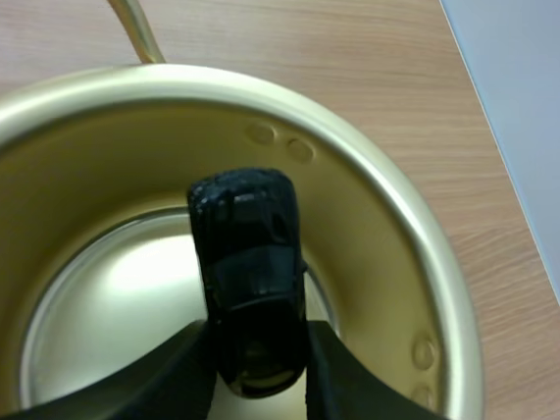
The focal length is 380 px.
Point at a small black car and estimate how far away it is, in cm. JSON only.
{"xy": [249, 268], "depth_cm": 9.7}
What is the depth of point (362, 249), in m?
0.144
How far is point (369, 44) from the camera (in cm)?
25.0
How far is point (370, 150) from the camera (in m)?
0.129
